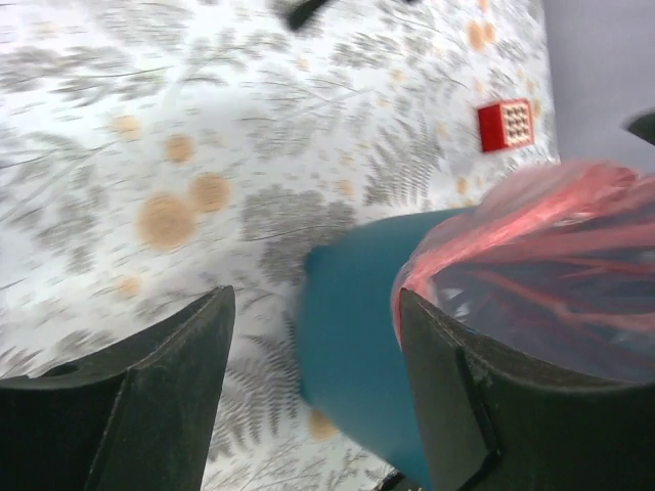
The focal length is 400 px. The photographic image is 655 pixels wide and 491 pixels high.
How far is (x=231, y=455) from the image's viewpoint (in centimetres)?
32.5

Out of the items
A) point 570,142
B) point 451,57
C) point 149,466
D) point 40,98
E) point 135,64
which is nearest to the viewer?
point 149,466

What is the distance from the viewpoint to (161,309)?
0.287 meters

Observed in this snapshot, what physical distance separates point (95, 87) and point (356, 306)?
0.227 meters

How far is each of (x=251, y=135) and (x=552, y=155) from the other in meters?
0.615

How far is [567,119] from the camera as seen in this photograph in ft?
2.449

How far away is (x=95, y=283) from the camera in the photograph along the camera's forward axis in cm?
26.0

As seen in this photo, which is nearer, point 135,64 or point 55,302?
point 55,302

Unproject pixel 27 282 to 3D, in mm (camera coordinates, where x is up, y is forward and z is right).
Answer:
(-20, 237, -175)

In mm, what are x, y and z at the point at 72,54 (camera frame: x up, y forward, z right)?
(122, 250, -156)

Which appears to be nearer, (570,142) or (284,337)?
(284,337)

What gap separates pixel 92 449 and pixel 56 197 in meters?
0.233

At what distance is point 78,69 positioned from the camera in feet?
0.826

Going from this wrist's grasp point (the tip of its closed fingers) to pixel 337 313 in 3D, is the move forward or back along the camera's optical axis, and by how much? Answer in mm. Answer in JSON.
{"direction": "forward", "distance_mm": 154}

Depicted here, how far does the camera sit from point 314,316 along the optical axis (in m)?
0.331

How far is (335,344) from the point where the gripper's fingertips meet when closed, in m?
0.162

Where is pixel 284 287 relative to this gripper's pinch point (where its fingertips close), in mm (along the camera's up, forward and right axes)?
(-16, 205, -30)

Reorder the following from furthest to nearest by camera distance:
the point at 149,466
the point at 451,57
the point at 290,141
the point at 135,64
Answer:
the point at 451,57, the point at 290,141, the point at 135,64, the point at 149,466

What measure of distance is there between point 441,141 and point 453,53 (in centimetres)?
12.0

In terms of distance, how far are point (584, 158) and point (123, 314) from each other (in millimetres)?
821

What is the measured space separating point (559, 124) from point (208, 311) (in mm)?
847

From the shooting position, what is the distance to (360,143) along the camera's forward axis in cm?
41.1

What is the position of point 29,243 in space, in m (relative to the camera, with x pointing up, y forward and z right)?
(0.003, 0.237, -0.174)

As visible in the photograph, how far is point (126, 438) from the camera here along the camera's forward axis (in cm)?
6.8

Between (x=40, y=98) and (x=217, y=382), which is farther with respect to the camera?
(x=40, y=98)

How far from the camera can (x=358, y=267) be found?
0.299 m

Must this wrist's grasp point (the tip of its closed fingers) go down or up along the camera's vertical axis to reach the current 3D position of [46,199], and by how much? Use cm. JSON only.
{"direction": "up", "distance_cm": 4.8}
